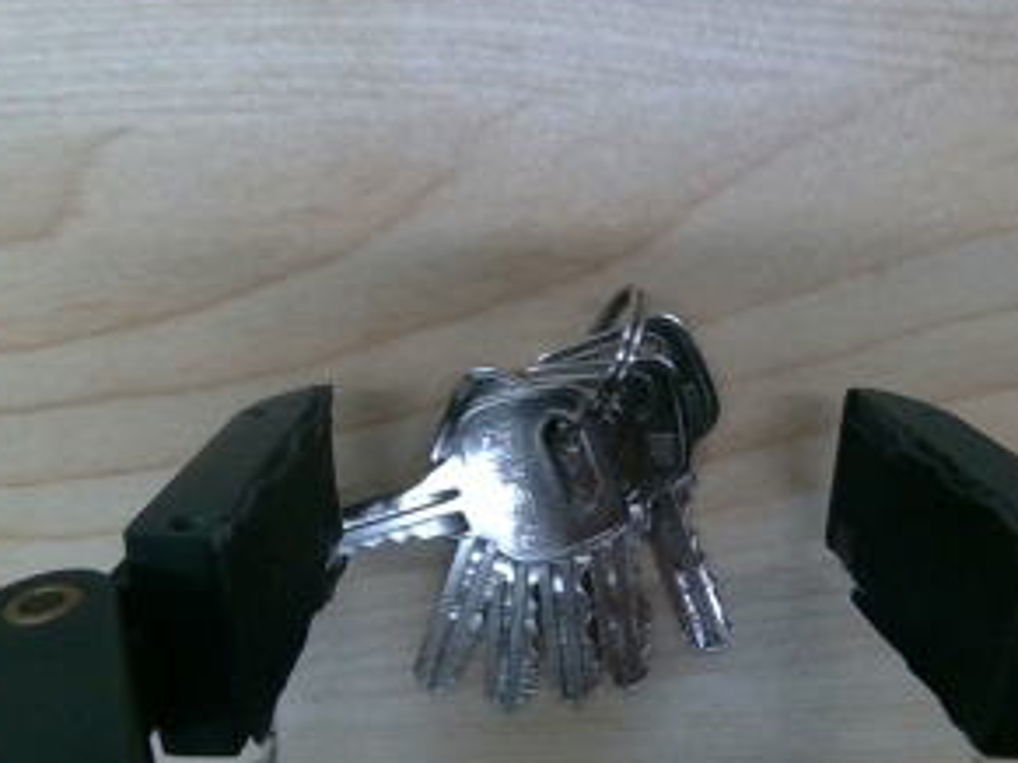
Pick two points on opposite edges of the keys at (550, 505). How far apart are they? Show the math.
True size ≈ 5.1 cm
Edges: (476, 369), (642, 673)
Apparent size = √((642 - 476)² + (673 - 369)²) = 346 px
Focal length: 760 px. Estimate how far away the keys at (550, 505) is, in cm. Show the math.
Distance = focal length × true size / apparent size = 760 × 5.1 / 346 = 11.2 cm
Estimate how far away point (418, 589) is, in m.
0.112
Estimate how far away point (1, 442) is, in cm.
10.6
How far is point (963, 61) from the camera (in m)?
0.097
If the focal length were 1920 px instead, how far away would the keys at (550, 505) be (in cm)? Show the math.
Distance = focal length × true size / apparent size = 1920 × 5.1 / 346 = 28.3 cm
